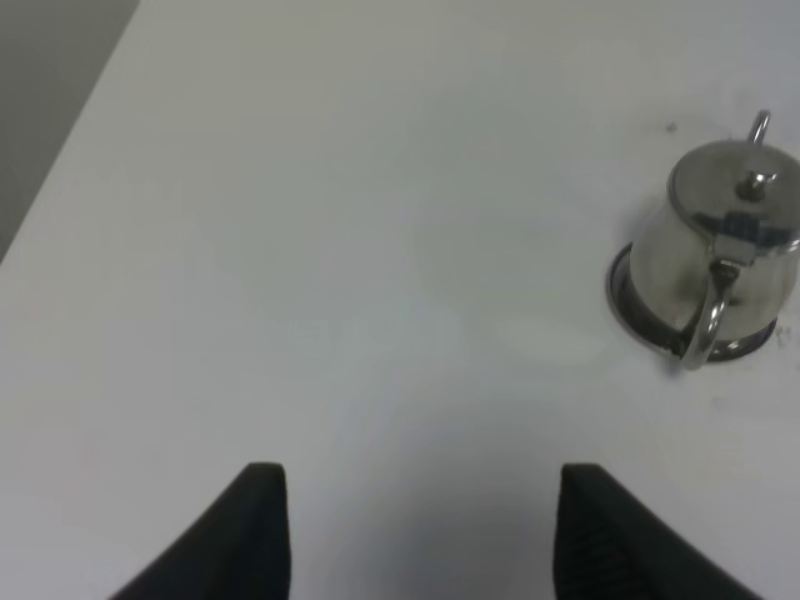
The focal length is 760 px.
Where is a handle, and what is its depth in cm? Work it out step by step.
Pixel: (723, 274)
Opposite edges: (691, 369), (726, 262)
Size in the image = √((726 − 691)² + (369 − 262)²) = 113 px
True size ≈ 5.5 cm
Depth = focal length × true size ÷ size in the image = 760 × 5.5 ÷ 113 = 37.0 cm
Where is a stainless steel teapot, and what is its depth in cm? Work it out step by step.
Pixel: (701, 286)
Opposite edges: (661, 347), (784, 153)
Size in the image = √((784 − 661)² + (347 − 153)²) = 230 px
True size ≈ 11.3 cm
Depth = focal length × true size ÷ size in the image = 760 × 11.3 ÷ 230 = 37.3 cm
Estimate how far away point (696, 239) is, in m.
0.364
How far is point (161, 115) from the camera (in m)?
0.529
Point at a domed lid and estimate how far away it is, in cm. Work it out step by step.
Pixel: (734, 188)
Opposite edges: (712, 143), (775, 253)
Size in the image = √((775 − 712)² + (253 − 143)²) = 127 px
True size ≈ 6.5 cm
Depth = focal length × true size ÷ size in the image = 760 × 6.5 ÷ 127 = 38.9 cm
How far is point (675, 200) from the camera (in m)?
0.372
